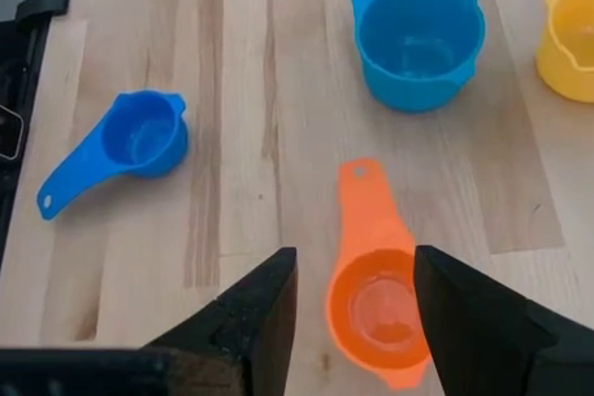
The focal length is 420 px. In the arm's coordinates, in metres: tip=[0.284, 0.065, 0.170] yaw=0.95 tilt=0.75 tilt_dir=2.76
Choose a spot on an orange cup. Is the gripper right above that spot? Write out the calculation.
Orange cup: at (376, 287)
Going straight down, the gripper lands at: (389, 315)
Offset right in the image ≈ -0.007 m
Offset up in the image ≈ 0.017 m
Image right, in the arm's axes = (cos(yaw), sin(yaw)) = (cos(0.95), sin(0.95)) = (0.582, 0.813)
Image up, in the arm's axes = (-sin(yaw), cos(yaw)) = (-0.813, 0.582)
Move = offset right × image right + offset up × image up = -0.007 × (0.582, 0.813) + 0.017 × (-0.813, 0.582) = (-0.018, 0.004) m
Goal = tip + move = (0.284, 0.065) + (-0.018, 0.004) = (0.266, 0.069) m
Distance to move = √((-0.018)² + 0.004²) = 0.018 m
Lined up (within 0.02 m)? 0.018 < 0.02, so yes
